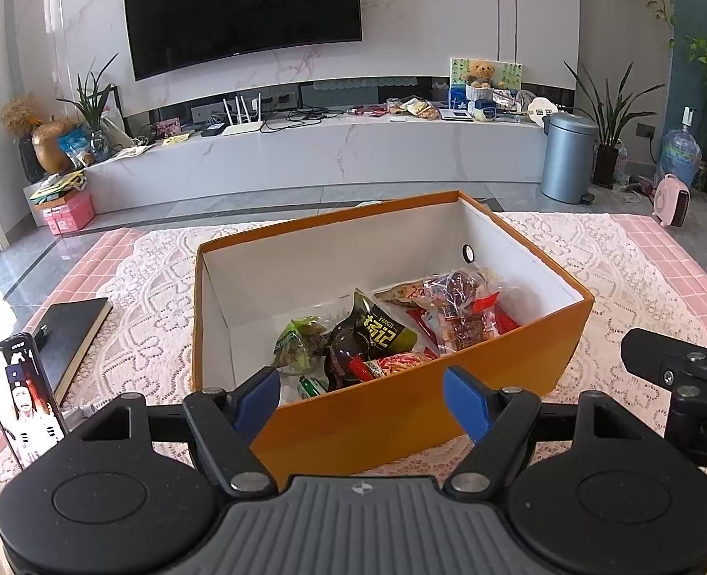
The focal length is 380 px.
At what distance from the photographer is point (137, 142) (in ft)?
5.715

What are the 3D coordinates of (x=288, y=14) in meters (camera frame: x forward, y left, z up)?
(1.363, 0.300, 1.237)

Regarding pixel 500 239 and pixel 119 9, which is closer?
pixel 500 239

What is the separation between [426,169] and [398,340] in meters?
1.538

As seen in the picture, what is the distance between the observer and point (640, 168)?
5.902 feet

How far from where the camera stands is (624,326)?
0.364 metres

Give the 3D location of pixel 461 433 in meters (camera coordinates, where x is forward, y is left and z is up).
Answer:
(0.289, -0.090, -0.122)

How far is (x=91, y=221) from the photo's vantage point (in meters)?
1.755

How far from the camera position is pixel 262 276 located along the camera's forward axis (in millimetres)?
386

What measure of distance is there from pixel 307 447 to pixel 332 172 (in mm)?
1629

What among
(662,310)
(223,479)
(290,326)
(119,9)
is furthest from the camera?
(119,9)

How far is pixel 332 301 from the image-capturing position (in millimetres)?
431

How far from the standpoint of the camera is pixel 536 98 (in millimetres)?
1524

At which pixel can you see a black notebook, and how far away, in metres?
[72, 329], 0.401 metres

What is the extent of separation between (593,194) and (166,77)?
7.621ft

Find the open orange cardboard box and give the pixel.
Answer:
[410, 415]

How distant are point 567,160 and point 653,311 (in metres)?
1.326

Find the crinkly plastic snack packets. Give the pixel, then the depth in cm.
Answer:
(385, 335), 30.9 cm

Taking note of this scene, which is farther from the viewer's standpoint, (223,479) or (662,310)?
(662,310)

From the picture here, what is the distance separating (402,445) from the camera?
10.36 inches
